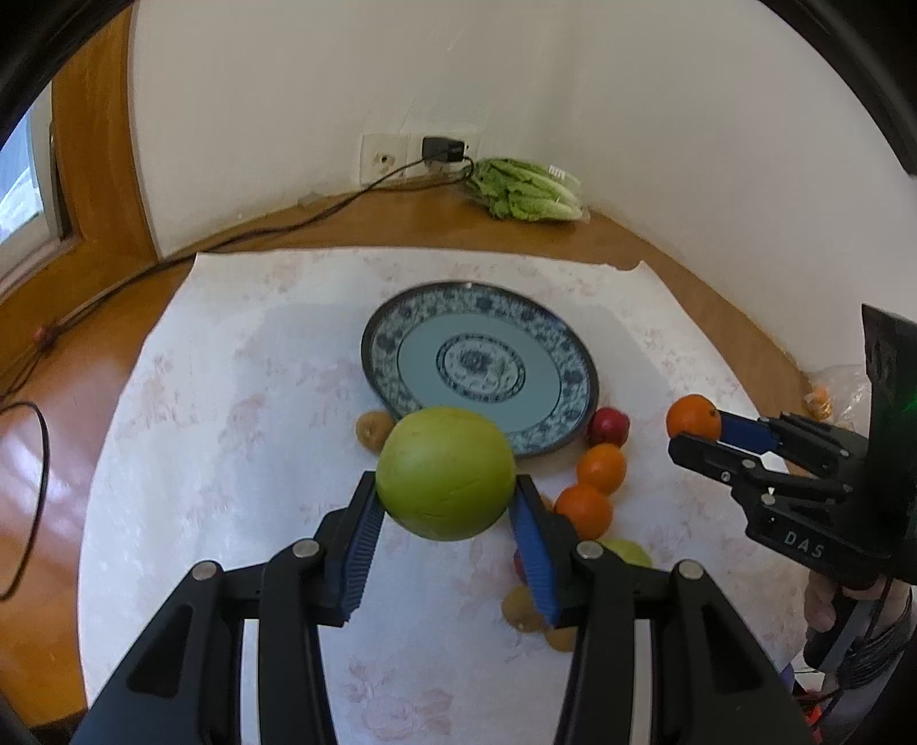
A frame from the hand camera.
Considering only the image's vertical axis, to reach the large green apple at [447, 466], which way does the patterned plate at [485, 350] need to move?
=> down
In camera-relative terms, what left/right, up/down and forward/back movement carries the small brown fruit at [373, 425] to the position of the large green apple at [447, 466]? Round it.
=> 4 centimetres to the right, 0 centimetres down, 10 centimetres back
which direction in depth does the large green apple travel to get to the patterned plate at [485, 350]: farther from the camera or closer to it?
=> farther
